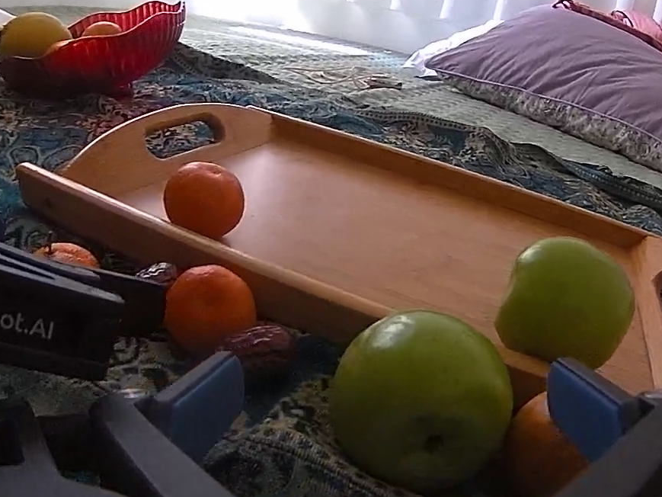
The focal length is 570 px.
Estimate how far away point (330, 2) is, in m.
1.814
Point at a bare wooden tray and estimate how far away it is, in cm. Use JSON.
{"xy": [350, 232], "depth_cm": 32.8}
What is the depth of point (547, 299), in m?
0.213
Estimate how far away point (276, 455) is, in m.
0.154
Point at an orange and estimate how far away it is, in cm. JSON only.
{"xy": [211, 304], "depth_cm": 20.0}
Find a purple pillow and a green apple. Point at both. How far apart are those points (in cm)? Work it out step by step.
Purple pillow: pixel (558, 67), depth ≈ 104.1 cm
Green apple: pixel (418, 393), depth ≈ 16.0 cm
Difference in the image plane ≈ 46.5 cm
Depth difference = 104.1 − 16.0 = 88.1 cm
Distance = √(difference in the image plane² + depth difference²) = √(46.5² + 88.1²) = 99.6 cm
